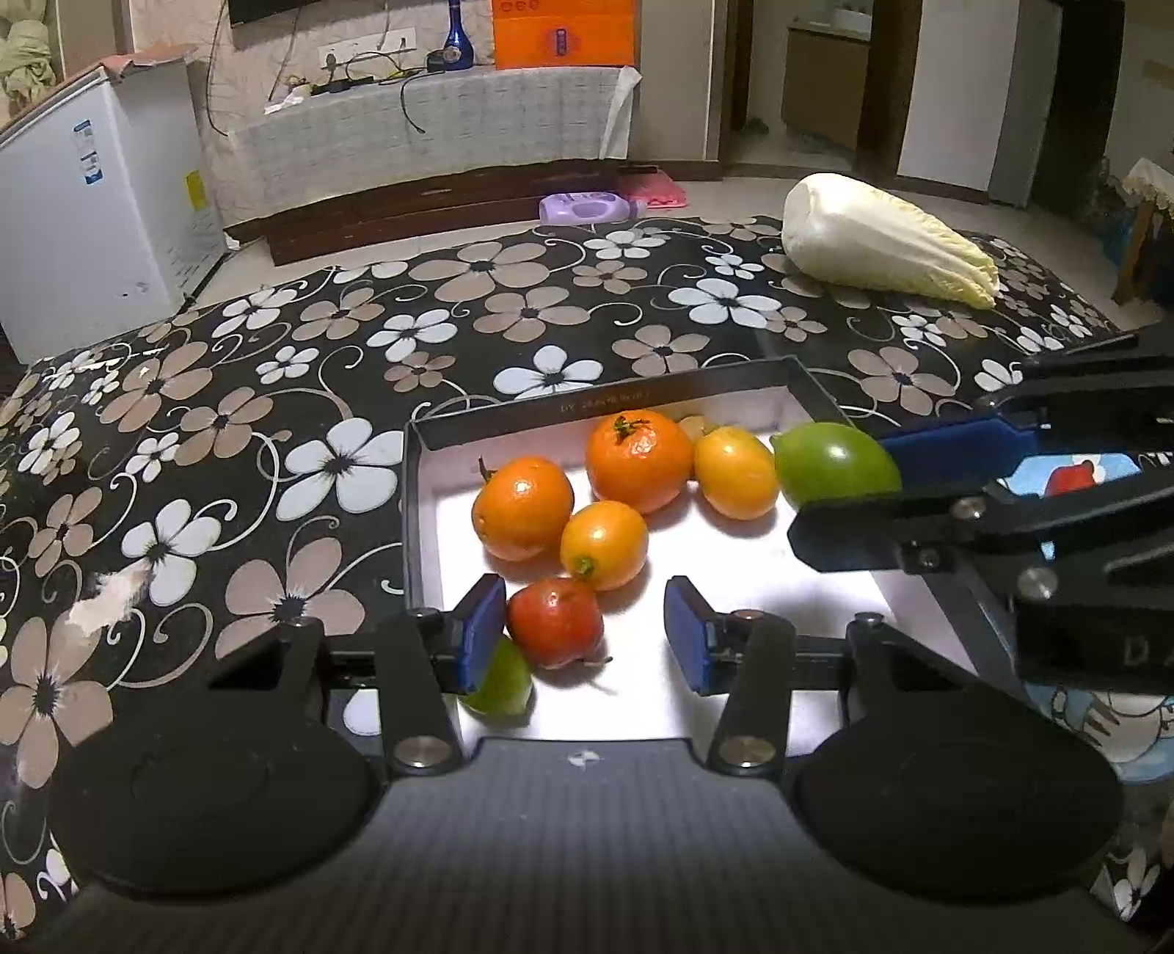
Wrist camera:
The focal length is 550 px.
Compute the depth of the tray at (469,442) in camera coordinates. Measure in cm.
Approximately 22.2 centimetres.

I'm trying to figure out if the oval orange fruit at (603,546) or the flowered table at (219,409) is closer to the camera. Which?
It's the oval orange fruit.

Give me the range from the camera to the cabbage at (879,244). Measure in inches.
Looks like 13.2 inches.

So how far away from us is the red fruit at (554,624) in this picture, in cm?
Approximately 16.3 centimetres.

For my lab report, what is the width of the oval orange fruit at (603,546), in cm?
Best guess: 3.0 centimetres.

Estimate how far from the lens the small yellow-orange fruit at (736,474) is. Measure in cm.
20.3 centimetres.

